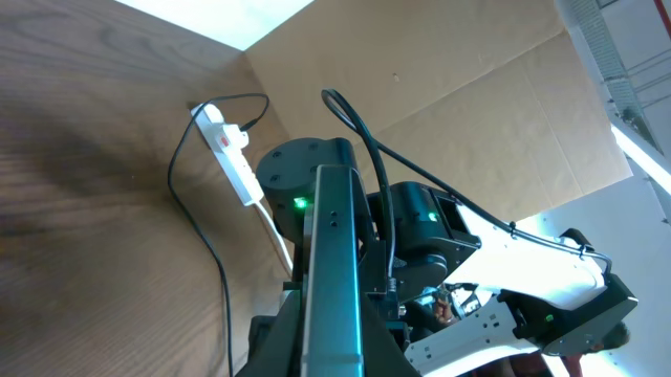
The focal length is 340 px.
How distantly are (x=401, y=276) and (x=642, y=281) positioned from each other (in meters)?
4.180

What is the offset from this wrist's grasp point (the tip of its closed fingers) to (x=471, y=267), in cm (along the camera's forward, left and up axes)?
(18.9, -11.2, -3.2)

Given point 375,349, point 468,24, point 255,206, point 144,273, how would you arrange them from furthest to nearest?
point 468,24
point 255,206
point 144,273
point 375,349

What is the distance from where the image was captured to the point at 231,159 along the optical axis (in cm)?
63.7

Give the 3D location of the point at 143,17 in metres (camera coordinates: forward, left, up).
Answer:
(0.633, 0.367, 0.323)

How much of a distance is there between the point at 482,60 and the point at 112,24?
81.6 centimetres

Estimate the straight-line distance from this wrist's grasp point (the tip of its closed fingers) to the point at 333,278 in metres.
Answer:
0.018

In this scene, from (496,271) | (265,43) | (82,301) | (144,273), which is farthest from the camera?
(265,43)

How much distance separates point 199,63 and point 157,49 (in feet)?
0.429

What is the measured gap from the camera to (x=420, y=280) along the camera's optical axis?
0.258 meters

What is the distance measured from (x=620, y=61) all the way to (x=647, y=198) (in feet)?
4.271

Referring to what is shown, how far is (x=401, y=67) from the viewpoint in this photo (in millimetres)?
930

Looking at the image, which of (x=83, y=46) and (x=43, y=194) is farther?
(x=83, y=46)

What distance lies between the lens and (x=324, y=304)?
0.248 feet

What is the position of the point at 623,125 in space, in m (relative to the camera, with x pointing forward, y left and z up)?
(2.870, -2.426, 0.546)

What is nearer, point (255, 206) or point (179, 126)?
point (179, 126)

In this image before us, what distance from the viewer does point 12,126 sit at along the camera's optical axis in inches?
13.09

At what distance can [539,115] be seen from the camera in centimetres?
87.9

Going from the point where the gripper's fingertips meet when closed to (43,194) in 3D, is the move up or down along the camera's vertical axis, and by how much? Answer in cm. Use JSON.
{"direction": "up", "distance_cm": 2.9}

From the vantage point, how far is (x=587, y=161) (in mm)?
876

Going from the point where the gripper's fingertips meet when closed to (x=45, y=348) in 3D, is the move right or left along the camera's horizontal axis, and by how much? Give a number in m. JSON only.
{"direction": "left", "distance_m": 0.240}

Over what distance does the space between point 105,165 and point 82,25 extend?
9.14 inches

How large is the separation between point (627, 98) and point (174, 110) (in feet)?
11.714

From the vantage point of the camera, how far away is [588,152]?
2.856ft

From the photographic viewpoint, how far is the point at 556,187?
904 millimetres

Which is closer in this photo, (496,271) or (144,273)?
(496,271)

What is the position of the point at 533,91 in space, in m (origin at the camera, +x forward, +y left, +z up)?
(0.871, -0.501, 0.251)
